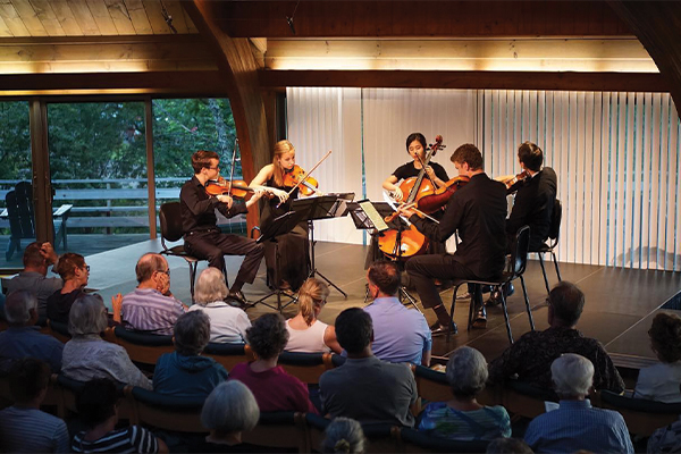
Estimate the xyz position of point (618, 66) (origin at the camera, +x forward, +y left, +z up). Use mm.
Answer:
(8656, -2919, 1690)

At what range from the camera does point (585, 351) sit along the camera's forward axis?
3.79 meters

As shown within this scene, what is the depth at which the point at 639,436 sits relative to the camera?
11.7 ft

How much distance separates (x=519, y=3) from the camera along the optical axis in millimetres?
8273

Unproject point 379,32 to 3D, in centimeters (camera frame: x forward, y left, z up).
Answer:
(877, -42, 208)

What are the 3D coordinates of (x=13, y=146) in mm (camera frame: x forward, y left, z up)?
(10969, 4365, 1067)

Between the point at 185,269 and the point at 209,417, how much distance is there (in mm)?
6131

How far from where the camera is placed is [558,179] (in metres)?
8.95

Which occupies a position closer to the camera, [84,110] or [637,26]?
[637,26]

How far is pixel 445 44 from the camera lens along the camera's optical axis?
9.49m

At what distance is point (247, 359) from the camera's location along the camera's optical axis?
4.24 m

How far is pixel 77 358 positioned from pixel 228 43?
5.73m

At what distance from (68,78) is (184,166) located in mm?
1941

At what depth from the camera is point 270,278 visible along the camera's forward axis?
25.2ft

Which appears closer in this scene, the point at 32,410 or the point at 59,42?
the point at 32,410

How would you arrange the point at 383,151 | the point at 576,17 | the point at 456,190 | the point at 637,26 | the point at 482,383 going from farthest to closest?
the point at 383,151 → the point at 576,17 → the point at 456,190 → the point at 637,26 → the point at 482,383

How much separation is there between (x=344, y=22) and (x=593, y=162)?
10.1ft

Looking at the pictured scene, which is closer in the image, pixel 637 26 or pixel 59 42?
pixel 637 26

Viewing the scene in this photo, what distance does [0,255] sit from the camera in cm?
1103

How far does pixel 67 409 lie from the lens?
3947mm

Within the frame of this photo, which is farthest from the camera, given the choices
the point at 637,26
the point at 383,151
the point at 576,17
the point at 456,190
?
the point at 383,151

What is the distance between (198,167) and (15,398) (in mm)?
3864

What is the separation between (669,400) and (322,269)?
5.34 m
